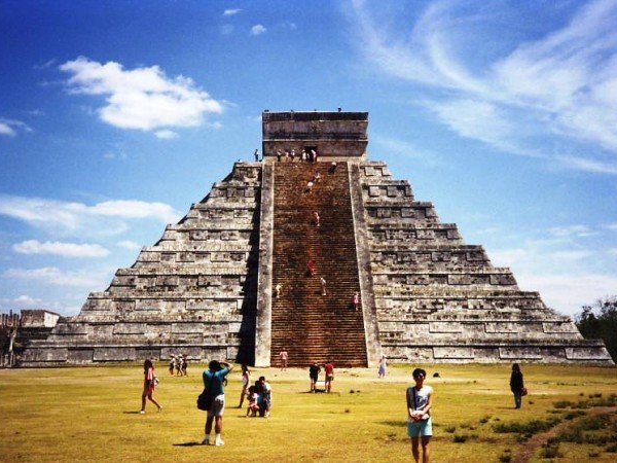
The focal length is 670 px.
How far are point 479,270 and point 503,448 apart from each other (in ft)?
71.2

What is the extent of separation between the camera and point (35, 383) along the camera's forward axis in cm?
2126

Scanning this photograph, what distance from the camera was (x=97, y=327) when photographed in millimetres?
28972

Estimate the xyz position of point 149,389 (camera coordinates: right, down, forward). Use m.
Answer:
(-3.27, 3.25, 13.83)

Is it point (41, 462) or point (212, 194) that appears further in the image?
point (212, 194)

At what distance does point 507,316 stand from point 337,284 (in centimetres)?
752

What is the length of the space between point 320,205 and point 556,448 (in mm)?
24851

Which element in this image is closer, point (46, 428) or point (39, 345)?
point (46, 428)

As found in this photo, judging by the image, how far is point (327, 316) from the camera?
1089 inches

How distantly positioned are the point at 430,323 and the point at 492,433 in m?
17.6

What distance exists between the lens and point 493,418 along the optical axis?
13.4 m

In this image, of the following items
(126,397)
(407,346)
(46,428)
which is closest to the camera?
(46,428)

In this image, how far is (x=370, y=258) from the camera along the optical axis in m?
31.2

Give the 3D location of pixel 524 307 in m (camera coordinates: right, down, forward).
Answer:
(9.60, 3.35, 29.86)

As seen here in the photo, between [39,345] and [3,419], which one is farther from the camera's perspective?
[39,345]

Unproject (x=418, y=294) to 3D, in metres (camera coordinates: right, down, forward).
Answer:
(4.89, 2.82, 30.06)

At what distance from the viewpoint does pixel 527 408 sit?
14.9 meters

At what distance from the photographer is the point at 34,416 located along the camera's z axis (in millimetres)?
13390

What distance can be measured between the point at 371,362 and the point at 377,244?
8.25 metres

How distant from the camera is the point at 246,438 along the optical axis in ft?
35.8

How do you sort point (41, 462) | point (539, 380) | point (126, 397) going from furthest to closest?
1. point (539, 380)
2. point (126, 397)
3. point (41, 462)

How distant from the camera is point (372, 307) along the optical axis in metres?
28.4

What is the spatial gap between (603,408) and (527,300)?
51.5ft
